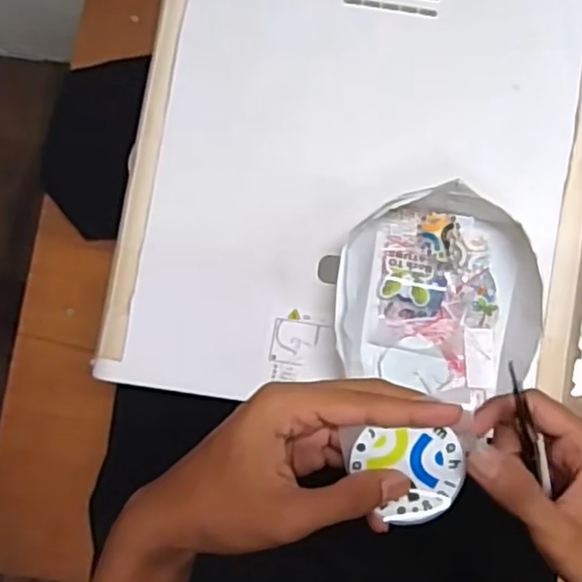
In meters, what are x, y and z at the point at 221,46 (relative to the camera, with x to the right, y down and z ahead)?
(-0.053, -0.210, 0.636)

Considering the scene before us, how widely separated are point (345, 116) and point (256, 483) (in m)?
0.380

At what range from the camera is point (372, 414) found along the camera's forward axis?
33.2cm

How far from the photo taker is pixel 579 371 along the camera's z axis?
68.4 centimetres

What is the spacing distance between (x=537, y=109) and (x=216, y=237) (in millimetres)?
297

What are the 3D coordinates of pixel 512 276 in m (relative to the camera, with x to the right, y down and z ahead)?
(0.187, -0.012, 0.547)

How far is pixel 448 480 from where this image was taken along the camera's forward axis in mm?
344

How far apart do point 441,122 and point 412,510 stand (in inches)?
14.43

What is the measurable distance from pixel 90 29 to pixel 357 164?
416mm

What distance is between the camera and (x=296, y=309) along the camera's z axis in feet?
1.897

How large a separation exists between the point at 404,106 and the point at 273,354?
0.244 metres

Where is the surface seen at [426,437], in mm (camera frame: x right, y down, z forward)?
(72, 78, 345)

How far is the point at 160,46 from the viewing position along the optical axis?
647mm

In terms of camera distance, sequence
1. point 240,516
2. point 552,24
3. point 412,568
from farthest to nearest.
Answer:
point 412,568 → point 552,24 → point 240,516

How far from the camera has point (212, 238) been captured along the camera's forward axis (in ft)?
1.991

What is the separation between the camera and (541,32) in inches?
22.70

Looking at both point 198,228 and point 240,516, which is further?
point 198,228

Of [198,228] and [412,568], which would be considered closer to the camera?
[198,228]

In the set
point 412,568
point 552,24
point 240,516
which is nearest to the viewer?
point 240,516

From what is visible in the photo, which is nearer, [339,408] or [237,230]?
[339,408]

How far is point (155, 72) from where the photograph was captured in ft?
2.113

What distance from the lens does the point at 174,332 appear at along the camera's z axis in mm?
603

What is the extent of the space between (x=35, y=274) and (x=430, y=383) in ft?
1.544
